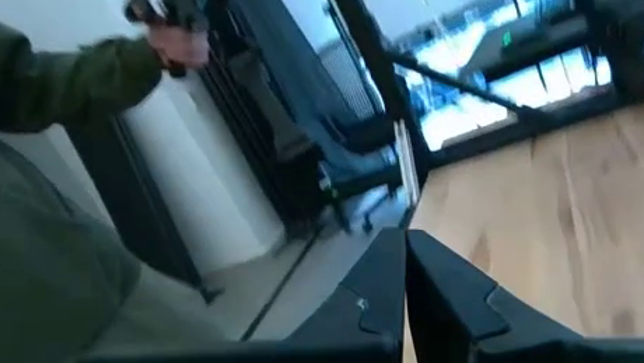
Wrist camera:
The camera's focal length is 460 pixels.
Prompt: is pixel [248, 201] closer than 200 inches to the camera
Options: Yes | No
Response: Yes

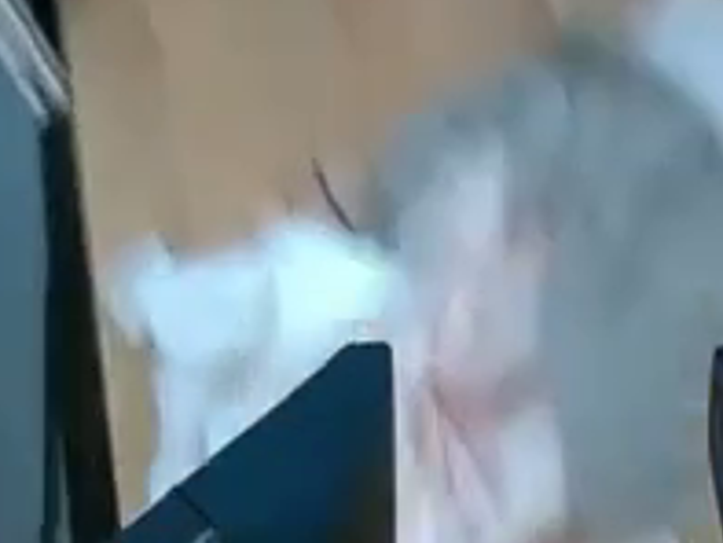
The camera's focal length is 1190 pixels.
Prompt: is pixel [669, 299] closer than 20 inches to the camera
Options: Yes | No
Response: Yes

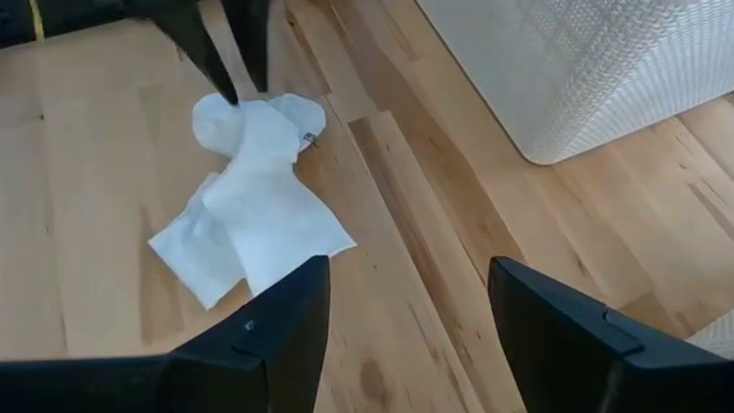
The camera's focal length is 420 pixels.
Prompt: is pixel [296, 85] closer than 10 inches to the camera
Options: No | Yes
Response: No

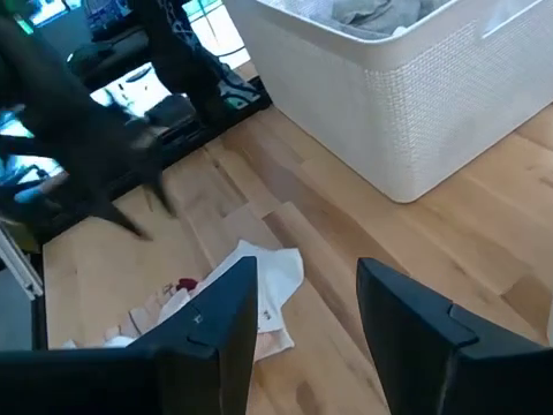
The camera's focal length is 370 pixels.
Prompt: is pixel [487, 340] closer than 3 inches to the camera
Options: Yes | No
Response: Yes

